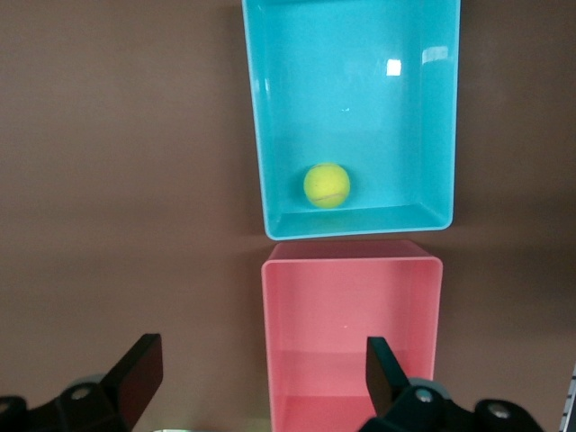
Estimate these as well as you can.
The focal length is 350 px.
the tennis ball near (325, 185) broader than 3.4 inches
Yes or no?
No.
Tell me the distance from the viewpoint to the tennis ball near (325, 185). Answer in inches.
Estimated at 19.0 inches.
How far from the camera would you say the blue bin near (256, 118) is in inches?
The blue bin near (256, 118) sits about 16.7 inches away.
